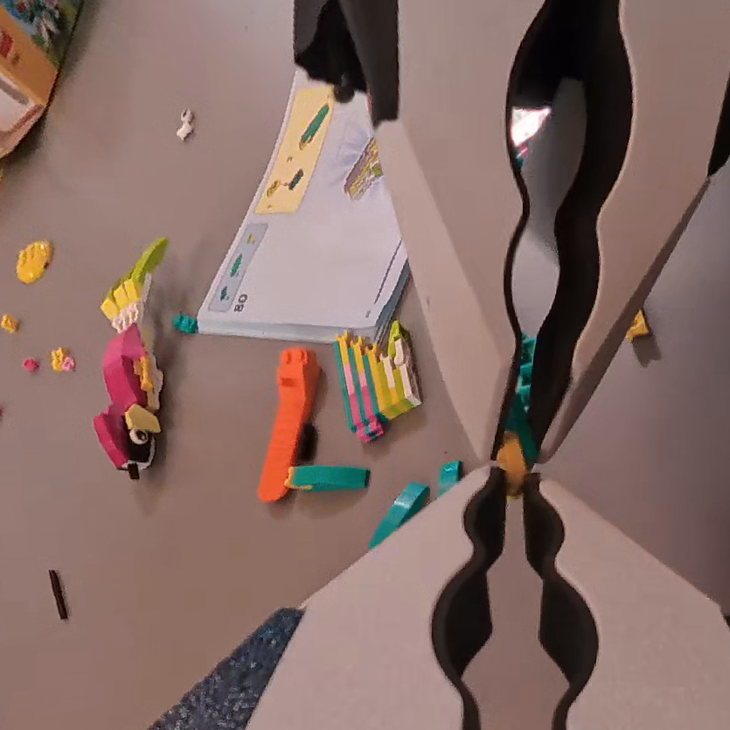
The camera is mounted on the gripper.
In camera coordinates, the pink bird build at x=128, y=383 has a depth of 39 centimetres.
The actual distance between the orange brick separator at x=288, y=424 and the grey table at x=51, y=628 is close to 17 centimetres.
Seen from the camera, the orange brick separator at x=288, y=424 lies at a depth of 33 centimetres.
The camera sees the open instruction booklet at x=305, y=255 at a depth of 39 centimetres.
